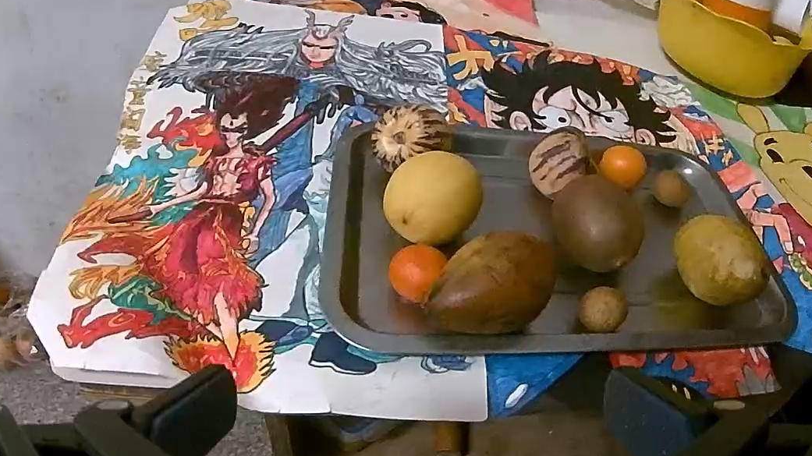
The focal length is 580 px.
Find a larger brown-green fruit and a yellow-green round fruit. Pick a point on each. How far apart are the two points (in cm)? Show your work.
Larger brown-green fruit: pixel (494, 286), depth ≈ 27.1 cm
Yellow-green round fruit: pixel (434, 194), depth ≈ 32.0 cm
Gap across the image ≈ 5.4 cm
Depth gap = 32.0 − 27.1 = 4.9 cm
Straight-line distance = √(gap across the image² + depth gap²) = √(5.4² + 4.9²) = 7.3 cm
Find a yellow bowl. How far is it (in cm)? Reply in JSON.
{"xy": [728, 54], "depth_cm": 51.3}
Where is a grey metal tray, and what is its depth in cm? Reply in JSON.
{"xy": [360, 303], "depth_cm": 31.3}
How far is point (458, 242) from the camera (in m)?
0.35
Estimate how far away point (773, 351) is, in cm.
31.2
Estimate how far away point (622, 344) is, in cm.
29.7
